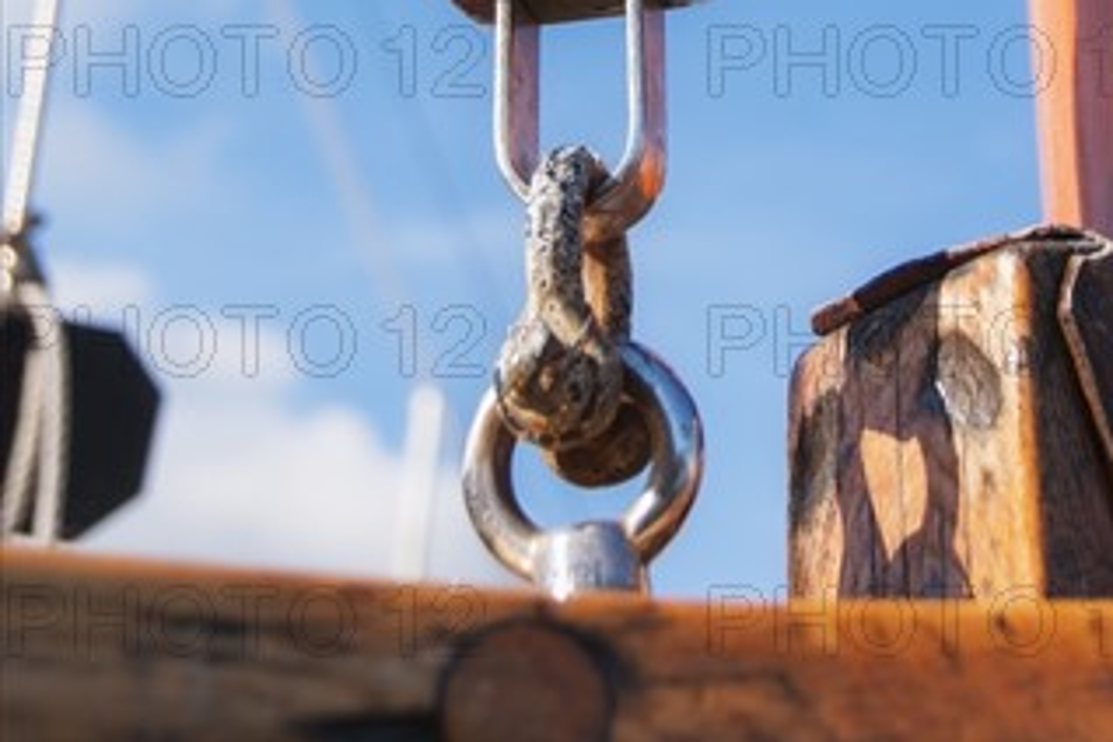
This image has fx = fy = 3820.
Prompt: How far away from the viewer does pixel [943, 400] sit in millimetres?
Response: 1000

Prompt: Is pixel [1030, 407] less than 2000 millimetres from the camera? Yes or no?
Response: yes

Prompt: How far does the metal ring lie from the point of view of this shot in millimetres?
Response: 918

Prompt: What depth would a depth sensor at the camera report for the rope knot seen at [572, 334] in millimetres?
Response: 931

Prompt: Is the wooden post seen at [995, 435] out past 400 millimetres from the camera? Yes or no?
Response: yes

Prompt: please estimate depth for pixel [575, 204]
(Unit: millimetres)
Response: 945

